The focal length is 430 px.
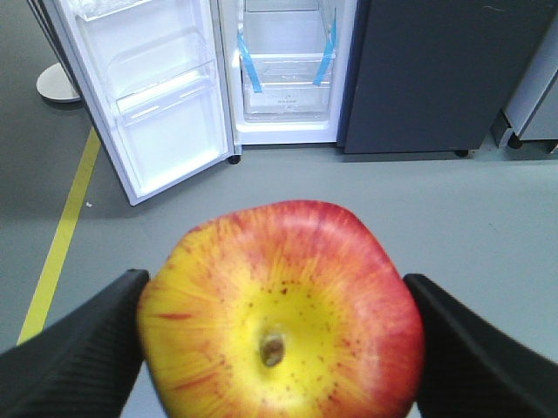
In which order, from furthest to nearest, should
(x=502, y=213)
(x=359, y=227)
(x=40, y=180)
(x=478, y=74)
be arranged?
1. (x=40, y=180)
2. (x=502, y=213)
3. (x=478, y=74)
4. (x=359, y=227)

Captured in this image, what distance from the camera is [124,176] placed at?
123.1 centimetres

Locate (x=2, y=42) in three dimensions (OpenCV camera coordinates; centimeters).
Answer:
(-129.8, -72.2, 203.2)

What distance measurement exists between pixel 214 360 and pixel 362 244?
0.043m

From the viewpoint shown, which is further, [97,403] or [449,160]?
[449,160]

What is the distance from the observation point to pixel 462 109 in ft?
4.443

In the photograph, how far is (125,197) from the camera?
1.428 m

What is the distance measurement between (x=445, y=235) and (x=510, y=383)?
1.346m

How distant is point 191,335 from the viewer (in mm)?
92

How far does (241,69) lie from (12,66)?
121.0 cm

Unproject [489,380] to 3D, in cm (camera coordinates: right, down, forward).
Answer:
(3.6, 3.2, 7.4)

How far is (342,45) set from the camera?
1.271 m

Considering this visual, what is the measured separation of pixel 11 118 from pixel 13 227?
1.829 feet

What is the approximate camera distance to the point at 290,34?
1.553 metres

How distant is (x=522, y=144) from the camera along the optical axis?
156.8cm

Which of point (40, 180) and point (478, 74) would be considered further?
point (40, 180)

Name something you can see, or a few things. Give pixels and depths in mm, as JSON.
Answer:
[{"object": "fridge", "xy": [288, 65], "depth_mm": 1343}]

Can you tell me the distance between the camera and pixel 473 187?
1446 millimetres
